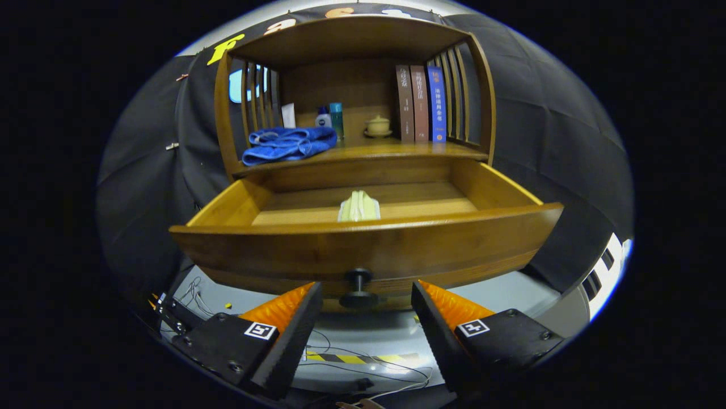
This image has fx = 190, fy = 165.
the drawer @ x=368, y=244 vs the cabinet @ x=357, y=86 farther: the cabinet
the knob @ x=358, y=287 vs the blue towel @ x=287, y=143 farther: the blue towel
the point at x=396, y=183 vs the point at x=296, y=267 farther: the point at x=396, y=183
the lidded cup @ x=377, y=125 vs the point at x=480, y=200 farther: the lidded cup @ x=377, y=125
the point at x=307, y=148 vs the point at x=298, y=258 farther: the point at x=307, y=148
